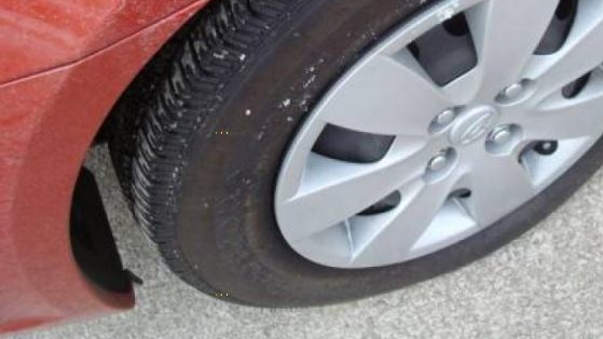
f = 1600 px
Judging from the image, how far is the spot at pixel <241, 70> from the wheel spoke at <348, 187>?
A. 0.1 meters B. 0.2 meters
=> B
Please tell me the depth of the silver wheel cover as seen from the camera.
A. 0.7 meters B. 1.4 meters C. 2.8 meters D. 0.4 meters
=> B
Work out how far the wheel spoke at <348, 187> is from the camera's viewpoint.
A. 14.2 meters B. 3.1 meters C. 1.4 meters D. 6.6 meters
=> C
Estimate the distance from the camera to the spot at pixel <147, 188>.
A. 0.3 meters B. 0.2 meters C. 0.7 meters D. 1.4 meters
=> D
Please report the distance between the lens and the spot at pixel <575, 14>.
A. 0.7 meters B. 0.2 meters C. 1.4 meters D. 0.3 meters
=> C
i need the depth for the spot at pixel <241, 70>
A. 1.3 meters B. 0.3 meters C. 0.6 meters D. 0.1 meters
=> A
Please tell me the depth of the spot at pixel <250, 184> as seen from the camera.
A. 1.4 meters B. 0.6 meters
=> A
